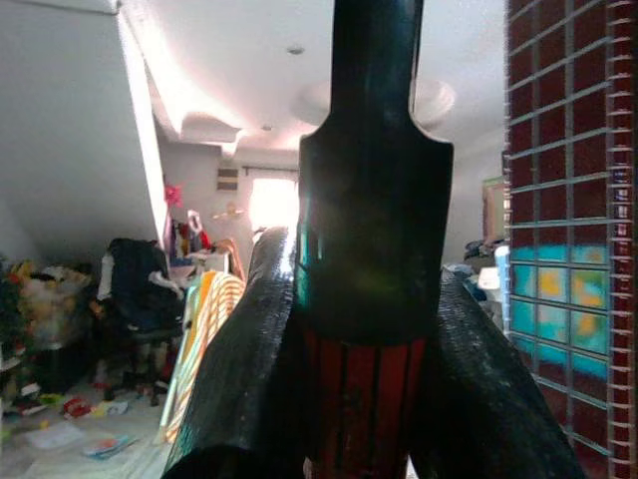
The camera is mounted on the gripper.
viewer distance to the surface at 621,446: 42.7 cm.
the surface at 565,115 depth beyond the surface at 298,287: 39.4 cm.
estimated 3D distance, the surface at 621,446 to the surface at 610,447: 1.0 cm.
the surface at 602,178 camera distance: 42.4 cm.
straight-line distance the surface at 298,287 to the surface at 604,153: 47.5 cm.
